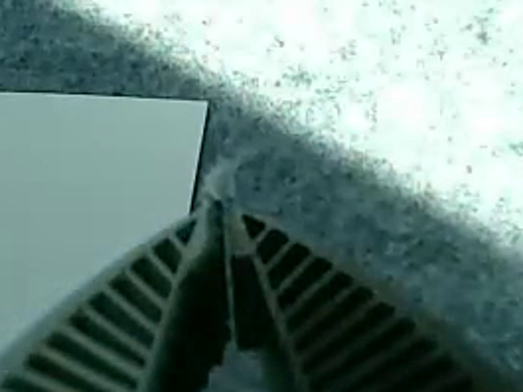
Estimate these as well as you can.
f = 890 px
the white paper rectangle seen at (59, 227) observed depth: 0.219 meters
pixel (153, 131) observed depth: 0.214 meters
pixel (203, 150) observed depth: 0.208 meters
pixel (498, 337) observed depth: 0.177 meters
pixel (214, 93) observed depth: 0.210 meters
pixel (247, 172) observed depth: 0.203 meters
